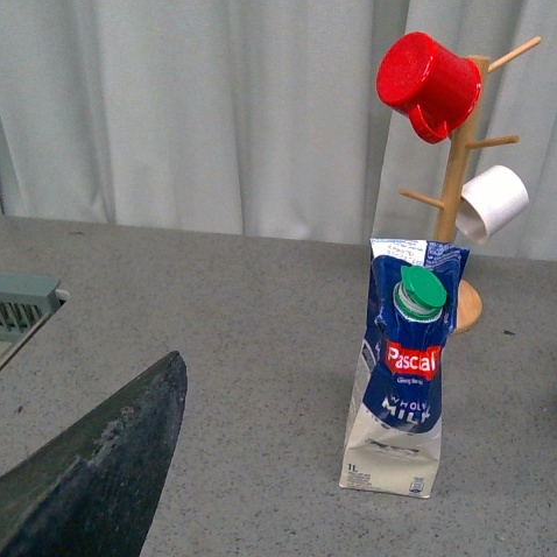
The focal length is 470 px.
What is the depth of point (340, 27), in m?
0.555
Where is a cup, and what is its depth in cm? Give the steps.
Location: (429, 84)
Edge pixels: (391, 46), (466, 118)
Size in the image = √((466 - 391)² + (118 - 46)²) = 104 px
Real size ≈ 9.3 cm
Distance = focal length · real size / size in the image = 470 · 9.3 / 104 = 42.0 cm
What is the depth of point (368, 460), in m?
0.351
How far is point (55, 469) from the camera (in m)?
0.065
